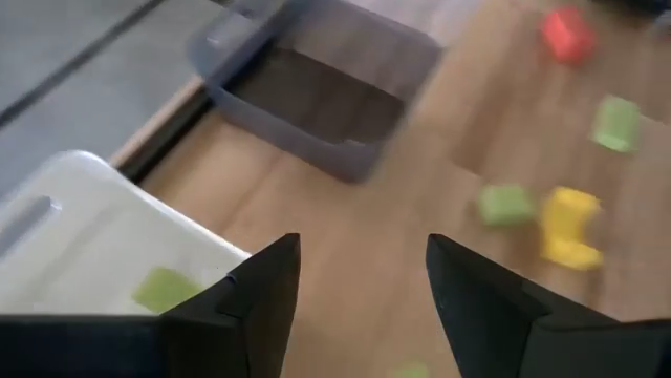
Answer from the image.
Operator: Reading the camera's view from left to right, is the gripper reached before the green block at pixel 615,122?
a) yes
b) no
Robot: a) yes
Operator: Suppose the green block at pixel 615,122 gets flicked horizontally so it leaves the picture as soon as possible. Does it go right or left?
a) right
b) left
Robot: a) right
